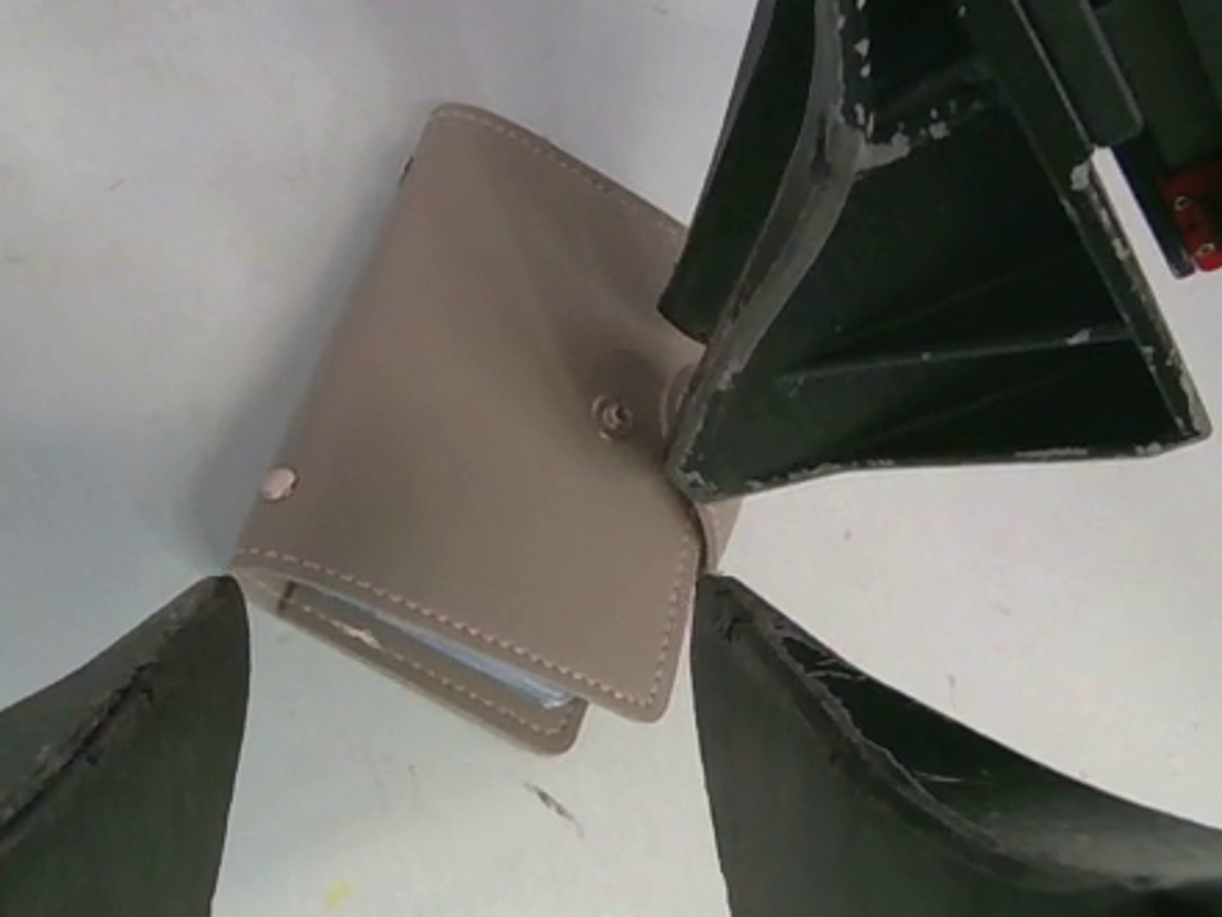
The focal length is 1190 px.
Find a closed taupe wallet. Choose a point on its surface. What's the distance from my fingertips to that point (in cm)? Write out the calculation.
Where the fingertips would meet: pixel (467, 606), depth ~ 14.9 cm
Closed taupe wallet: pixel (480, 447), depth ~ 21.1 cm
Forward = object depth - fingertip depth = 21.1 - 14.9 = 6.2 cm
Right of the fingertips ~ 0.2 cm
Down from the fingertips ~ -2.1 cm
Distance = sqrt(forward**2 + right**2 + down**2) = sqrt(6.2**2 + 0.2**2 + (-2.1)**2) = 6.5 cm
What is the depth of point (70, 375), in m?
0.20
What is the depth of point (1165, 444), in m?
0.16
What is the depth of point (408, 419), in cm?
20.8
